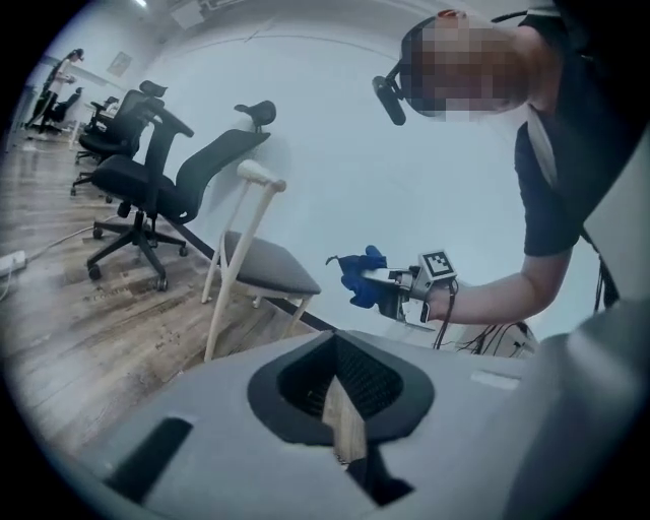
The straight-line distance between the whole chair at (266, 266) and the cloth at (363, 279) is 34 centimetres.
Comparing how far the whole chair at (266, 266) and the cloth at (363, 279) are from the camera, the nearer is the cloth.
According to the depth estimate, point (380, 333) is 100 centimetres from the camera.
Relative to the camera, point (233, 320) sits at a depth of 69 centimetres.
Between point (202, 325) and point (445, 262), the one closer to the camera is point (445, 262).
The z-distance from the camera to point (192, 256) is 89 centimetres.
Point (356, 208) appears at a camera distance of 88 centimetres.
